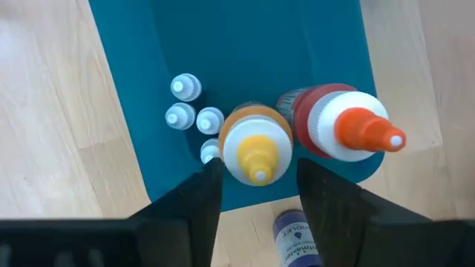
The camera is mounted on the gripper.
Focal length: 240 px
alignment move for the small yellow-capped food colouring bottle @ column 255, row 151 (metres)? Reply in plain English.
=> 0.004 m left and 0.021 m up in the end effector's frame.
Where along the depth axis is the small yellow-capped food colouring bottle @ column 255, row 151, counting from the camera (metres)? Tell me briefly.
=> I'd estimate 0.083 m.
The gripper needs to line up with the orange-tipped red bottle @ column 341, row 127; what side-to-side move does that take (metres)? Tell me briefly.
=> Close to 0.025 m right.
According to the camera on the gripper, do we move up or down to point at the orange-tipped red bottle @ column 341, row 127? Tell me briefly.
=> Move the hand up.
